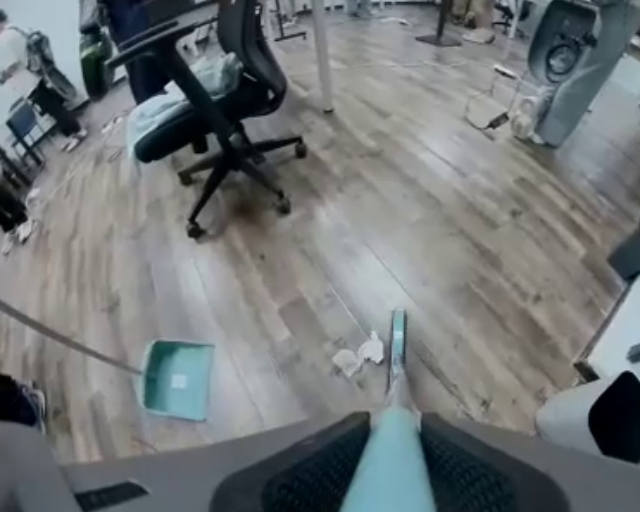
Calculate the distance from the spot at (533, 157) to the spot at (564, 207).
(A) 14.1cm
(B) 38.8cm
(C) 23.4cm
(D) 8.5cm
B
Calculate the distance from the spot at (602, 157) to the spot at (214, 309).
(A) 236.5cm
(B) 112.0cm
A
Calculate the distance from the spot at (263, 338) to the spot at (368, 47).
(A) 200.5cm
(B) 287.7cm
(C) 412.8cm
B
